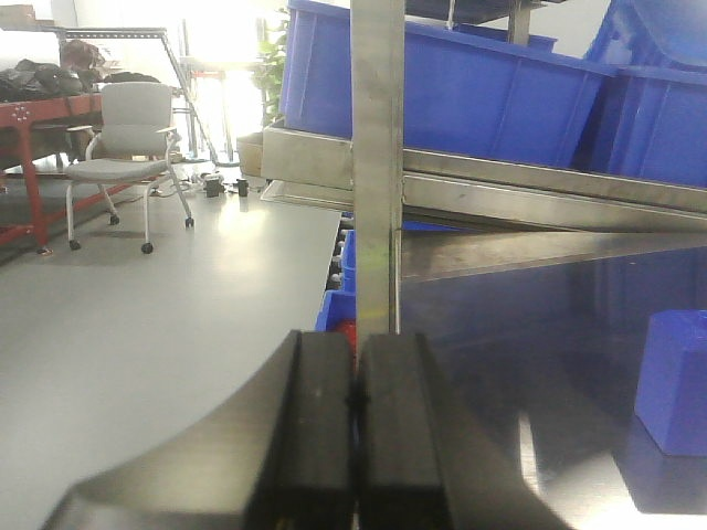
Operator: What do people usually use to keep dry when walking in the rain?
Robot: An umbrella or raincoat
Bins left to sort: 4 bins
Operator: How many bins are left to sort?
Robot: 4 bins
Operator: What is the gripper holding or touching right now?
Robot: The gripper does not appear to be holding anything.
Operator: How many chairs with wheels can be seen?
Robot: One chair
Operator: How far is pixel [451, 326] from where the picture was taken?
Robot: Pixel [451, 326] sits 18.1 inches from the camera.
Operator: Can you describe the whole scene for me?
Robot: This looks like a workshop or lab with a smooth grey floor. Large blue plastic bins sit on a metal rack to the right, above a shiny surface with a blue object on it. In the background there are a wheeled chair, a red-framed table with dark items piled on it, and bright light coming in.
